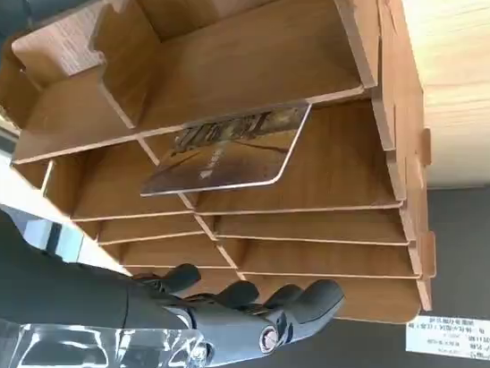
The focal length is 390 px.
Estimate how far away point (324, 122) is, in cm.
18.2
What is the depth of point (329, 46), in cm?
13.2
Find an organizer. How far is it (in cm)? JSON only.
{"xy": [162, 61], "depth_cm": 18.0}
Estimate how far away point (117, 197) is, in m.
0.236
